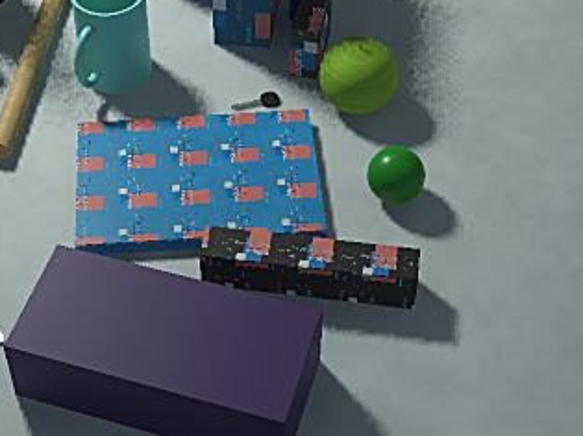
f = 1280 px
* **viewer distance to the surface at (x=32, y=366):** 108 centimetres
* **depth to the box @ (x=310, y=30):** 134 centimetres
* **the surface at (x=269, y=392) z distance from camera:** 105 centimetres
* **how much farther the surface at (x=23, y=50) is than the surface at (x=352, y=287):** 23 centimetres
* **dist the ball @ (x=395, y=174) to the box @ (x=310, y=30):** 20 centimetres
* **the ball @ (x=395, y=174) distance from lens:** 124 centimetres
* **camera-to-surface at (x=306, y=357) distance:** 107 centimetres
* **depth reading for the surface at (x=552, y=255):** 124 centimetres
